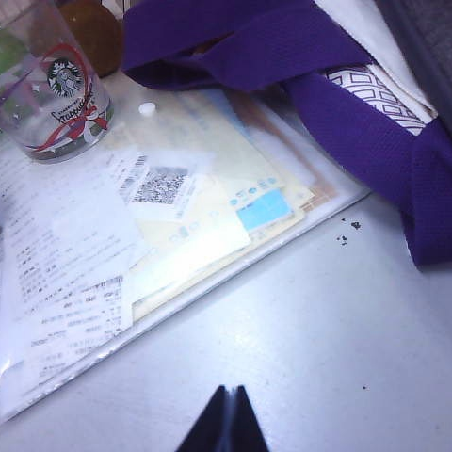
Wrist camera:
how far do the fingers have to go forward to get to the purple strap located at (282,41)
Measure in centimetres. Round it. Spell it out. eighteen centimetres
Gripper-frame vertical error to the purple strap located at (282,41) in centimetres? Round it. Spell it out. five centimetres up
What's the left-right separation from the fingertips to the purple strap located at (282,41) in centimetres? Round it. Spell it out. one centimetre to the right
